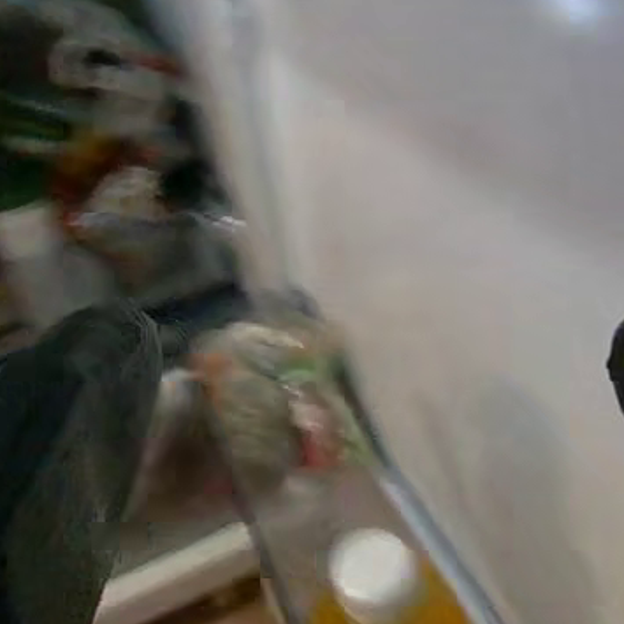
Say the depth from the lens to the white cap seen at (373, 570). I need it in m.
0.26 metres
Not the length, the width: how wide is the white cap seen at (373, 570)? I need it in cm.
4 centimetres
